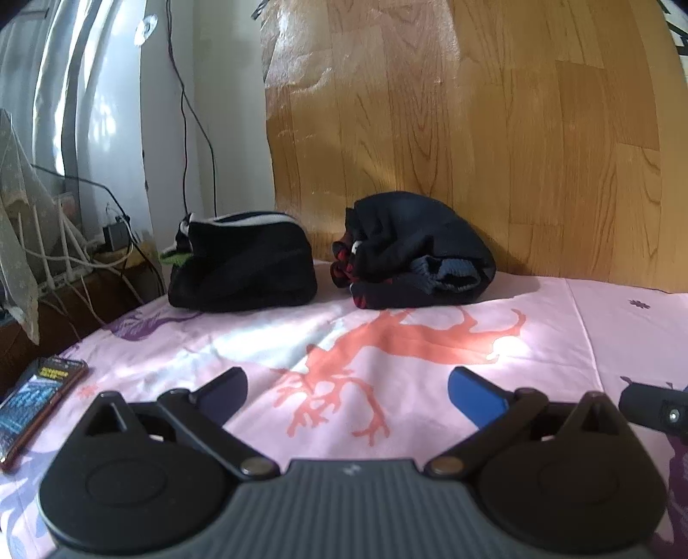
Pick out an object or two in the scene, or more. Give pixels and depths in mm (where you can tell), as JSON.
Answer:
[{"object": "wooden board", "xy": [495, 128], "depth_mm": 376}, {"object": "pink sheet", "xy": [430, 327], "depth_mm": 288}, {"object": "small packet", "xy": [34, 399]}]

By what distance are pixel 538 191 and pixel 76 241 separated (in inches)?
30.66

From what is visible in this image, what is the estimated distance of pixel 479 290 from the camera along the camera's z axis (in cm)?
32.8

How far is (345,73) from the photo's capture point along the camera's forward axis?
42.3cm

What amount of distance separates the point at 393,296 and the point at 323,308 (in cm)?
7.6

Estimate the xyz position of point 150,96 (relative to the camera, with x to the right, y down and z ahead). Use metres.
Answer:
(-0.384, -0.372, 0.459)

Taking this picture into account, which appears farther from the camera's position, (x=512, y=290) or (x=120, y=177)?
(x=120, y=177)

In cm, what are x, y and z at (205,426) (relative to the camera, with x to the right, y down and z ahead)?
(-3.7, 3.6, 7.2)

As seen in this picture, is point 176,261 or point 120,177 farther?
point 120,177

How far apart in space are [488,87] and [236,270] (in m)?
0.414

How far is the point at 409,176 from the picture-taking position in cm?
45.8

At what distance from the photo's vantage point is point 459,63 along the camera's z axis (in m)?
0.355

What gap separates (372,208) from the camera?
1.362ft

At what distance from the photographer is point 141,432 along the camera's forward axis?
62 millimetres

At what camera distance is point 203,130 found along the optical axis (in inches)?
22.27

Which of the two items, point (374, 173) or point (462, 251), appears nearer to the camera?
point (462, 251)

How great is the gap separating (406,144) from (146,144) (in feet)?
1.561

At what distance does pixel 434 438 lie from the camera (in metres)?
0.169
